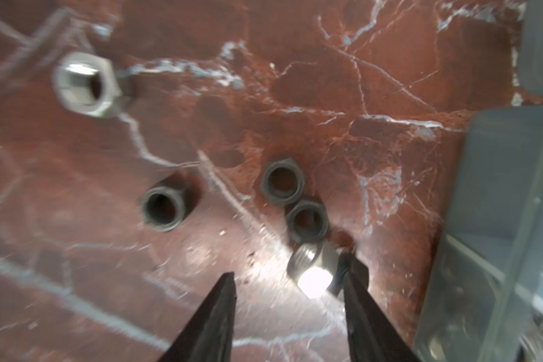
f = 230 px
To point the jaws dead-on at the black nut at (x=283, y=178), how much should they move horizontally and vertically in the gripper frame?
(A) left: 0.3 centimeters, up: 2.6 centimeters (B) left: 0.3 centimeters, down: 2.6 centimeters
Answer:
(A)
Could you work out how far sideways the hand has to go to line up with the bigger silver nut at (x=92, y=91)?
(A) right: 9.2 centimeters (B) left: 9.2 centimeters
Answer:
(B)
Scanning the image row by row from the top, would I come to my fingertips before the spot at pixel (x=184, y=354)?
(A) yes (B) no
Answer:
(A)
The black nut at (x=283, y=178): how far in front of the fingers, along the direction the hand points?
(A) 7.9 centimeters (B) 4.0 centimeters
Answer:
(B)
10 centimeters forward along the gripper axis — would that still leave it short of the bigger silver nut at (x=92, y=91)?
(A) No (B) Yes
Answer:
(A)
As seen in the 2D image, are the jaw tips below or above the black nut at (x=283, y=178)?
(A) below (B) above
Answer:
(A)
